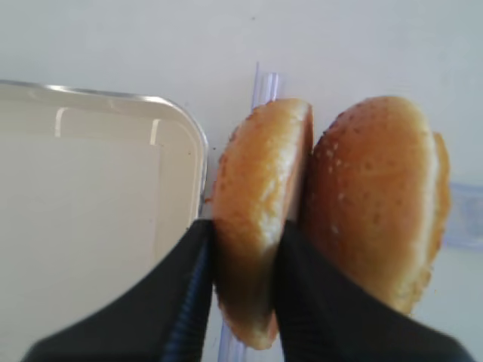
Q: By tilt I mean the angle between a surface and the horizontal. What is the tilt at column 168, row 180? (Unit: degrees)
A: 1 degree
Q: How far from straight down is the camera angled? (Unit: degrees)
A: 10 degrees
